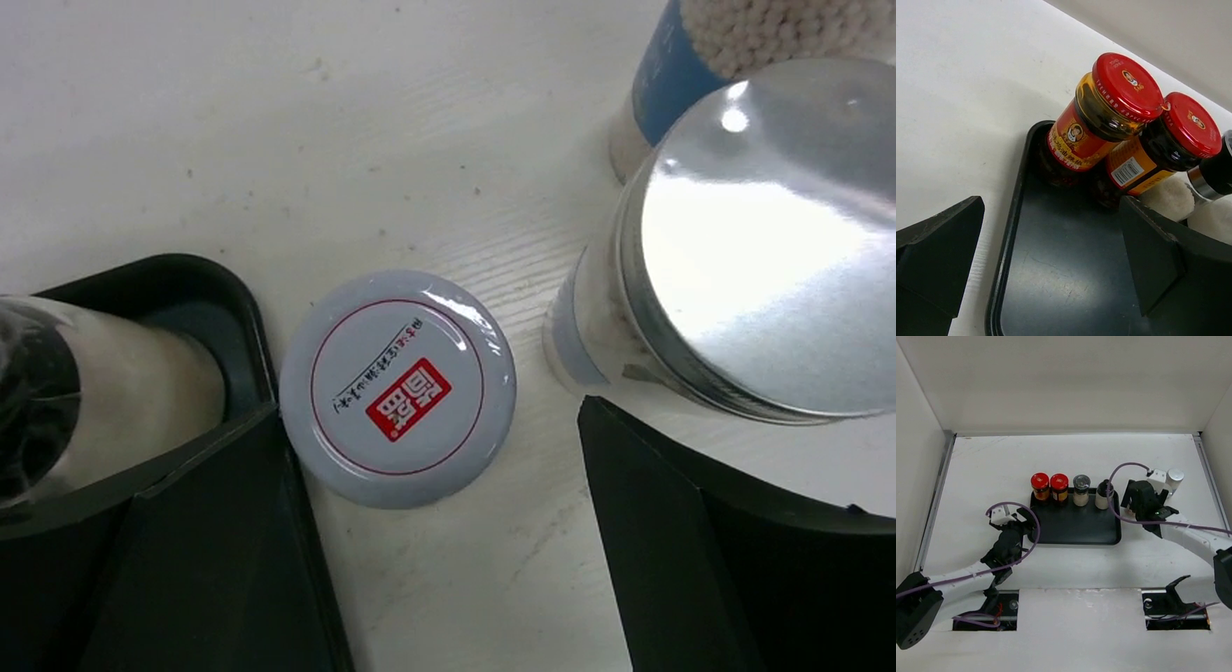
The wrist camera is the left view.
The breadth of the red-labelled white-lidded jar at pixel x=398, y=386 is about 0.060 meters.
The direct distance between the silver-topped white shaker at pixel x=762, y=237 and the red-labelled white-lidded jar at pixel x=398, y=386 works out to 0.087 meters.
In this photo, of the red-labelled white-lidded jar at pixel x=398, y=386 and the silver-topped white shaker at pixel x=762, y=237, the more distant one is the red-labelled white-lidded jar.
